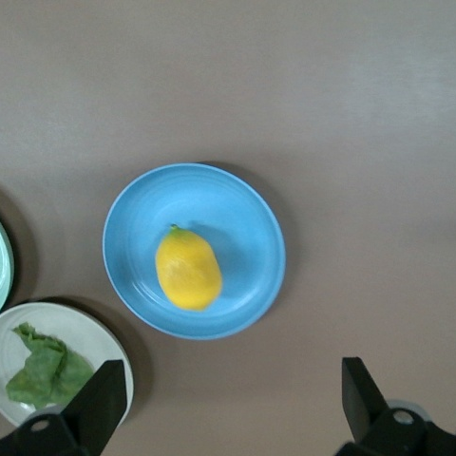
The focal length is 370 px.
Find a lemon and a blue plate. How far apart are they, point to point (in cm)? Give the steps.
Lemon: pixel (190, 277), depth ≈ 35.9 cm
Blue plate: pixel (202, 199), depth ≈ 39.9 cm
Gap across the image ≈ 8.1 cm
Depth gap = 39.9 - 35.9 = 4.0 cm
Straight-line distance = sqrt(gap across the image^2 + depth gap^2) = sqrt(8.1^2 + 4.0^2) = 9.0 cm
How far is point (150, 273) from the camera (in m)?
0.423
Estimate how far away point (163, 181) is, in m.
0.391
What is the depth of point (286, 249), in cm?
41.1
